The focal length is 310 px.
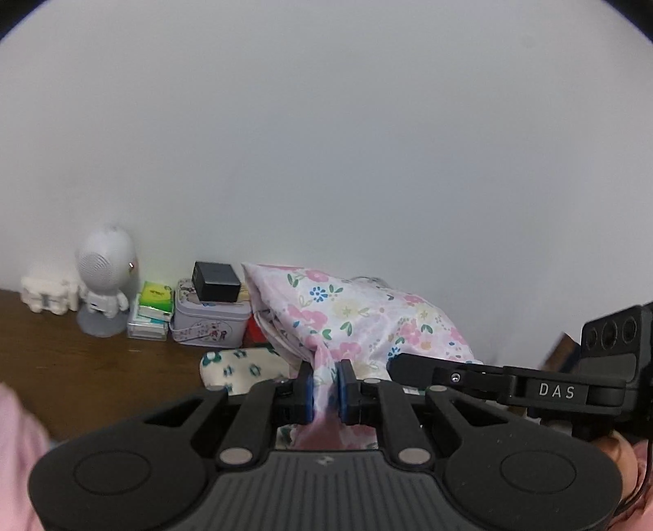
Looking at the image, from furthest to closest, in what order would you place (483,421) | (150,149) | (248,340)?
(248,340) > (150,149) > (483,421)

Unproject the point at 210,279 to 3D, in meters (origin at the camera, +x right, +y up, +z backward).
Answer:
(-0.152, 0.020, -0.378)

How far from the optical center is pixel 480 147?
19.27 inches

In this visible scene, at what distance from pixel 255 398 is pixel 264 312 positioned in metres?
0.08

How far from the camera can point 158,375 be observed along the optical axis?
1.036 ft

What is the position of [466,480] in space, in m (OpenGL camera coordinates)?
(0.028, -0.037, -0.048)

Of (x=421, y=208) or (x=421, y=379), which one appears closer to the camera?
(x=421, y=379)

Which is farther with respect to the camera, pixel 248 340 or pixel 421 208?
pixel 421 208

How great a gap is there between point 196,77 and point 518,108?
2.045 feet

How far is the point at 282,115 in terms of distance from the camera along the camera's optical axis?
1.136 ft

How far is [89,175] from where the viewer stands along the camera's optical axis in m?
0.28

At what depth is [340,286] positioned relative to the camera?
0.18m

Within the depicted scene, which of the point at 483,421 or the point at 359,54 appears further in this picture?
the point at 359,54

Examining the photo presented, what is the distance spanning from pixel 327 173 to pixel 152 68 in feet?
0.95

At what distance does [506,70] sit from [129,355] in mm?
817

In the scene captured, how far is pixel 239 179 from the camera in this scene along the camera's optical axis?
37.4 centimetres

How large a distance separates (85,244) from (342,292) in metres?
0.32

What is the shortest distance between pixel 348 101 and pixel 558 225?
2.662ft

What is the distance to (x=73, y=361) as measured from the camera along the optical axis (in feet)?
0.86

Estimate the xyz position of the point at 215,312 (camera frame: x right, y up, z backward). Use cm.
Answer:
(-14.6, -2.2, -37.9)

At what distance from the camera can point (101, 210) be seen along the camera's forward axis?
0.31 m

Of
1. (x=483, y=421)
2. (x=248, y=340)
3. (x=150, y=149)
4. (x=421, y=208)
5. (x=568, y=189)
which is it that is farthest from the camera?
(x=568, y=189)

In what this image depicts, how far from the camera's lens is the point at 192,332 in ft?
1.24
